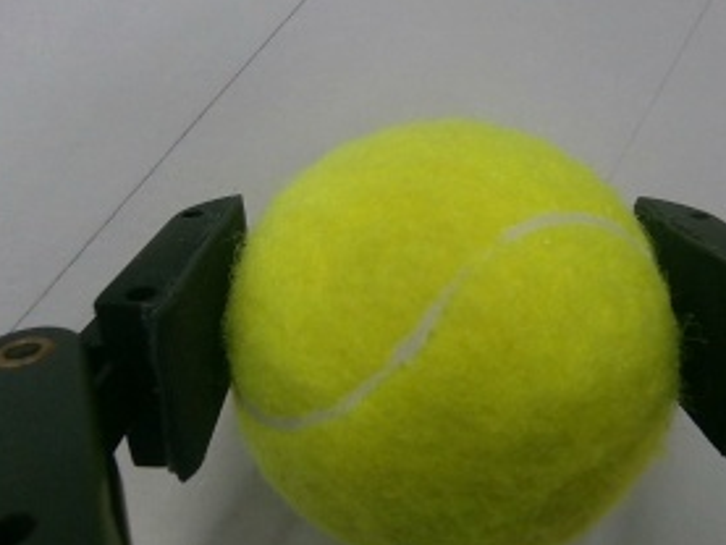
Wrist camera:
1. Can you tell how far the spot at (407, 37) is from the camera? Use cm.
15.0 cm
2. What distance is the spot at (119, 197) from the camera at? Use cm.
13.3 cm
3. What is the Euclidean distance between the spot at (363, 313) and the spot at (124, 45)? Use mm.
114 mm
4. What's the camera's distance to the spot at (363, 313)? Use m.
0.071 m
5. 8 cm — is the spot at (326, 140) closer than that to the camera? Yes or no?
no
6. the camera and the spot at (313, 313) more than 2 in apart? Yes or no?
yes
